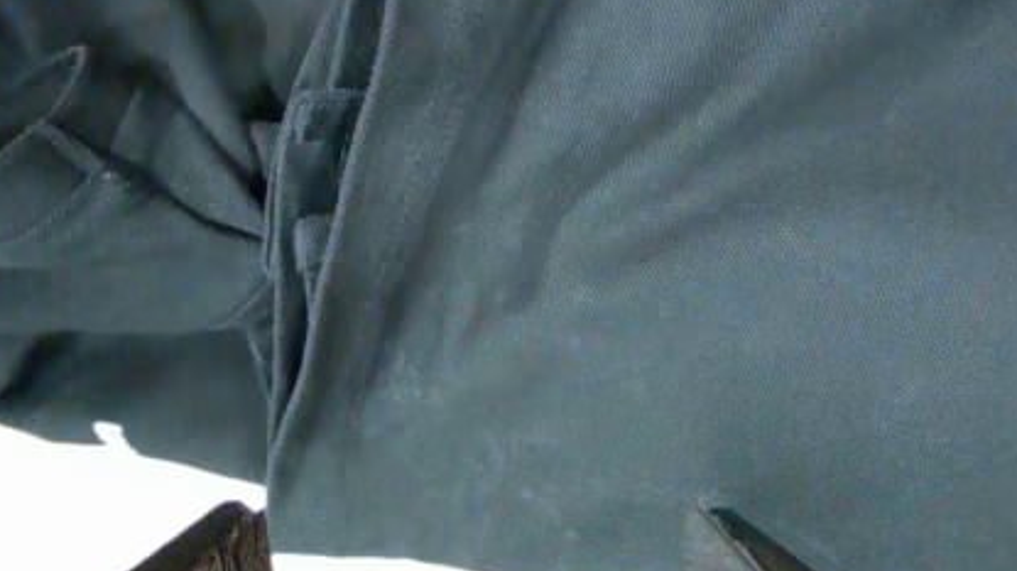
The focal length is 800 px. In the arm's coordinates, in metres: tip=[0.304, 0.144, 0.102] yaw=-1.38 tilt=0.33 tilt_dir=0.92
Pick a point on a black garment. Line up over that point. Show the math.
Black garment: at (682, 224)
Where the gripper would land: (566, 331)
Offset right in the image ≈ 0.024 m
Offset up in the image ≈ 0.026 m
Image right, in the arm's axes = (cos(yaw), sin(yaw)) = (cos(-1.38), sin(-1.38)) = (0.190, -0.982)
Image up, in the arm's axes = (-sin(yaw), cos(yaw)) = (0.982, 0.190)
Move = offset right * image right + offset up * image up = 0.024 * (0.190, -0.982) + 0.026 * (0.982, 0.190) = (0.030, -0.019) m
New position = tip + move = (0.304, 0.144) + (0.030, -0.019) = (0.334, 0.125) m
Distance to move = sqrt(0.030^2 + (-0.019)^2) = 0.036 m
Already lined up (within 0.02 m)? 0.036 >= 0.02, so no
